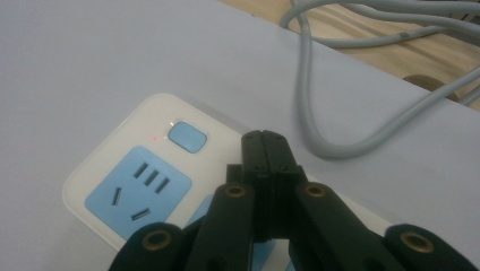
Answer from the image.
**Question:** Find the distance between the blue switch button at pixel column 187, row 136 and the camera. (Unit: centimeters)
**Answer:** Its depth is about 12 cm.

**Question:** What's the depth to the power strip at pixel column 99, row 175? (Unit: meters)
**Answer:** The power strip at pixel column 99, row 175 sits about 0.11 m away.

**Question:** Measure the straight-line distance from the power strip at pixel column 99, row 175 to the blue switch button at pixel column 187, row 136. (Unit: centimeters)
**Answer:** It's about 4 cm.

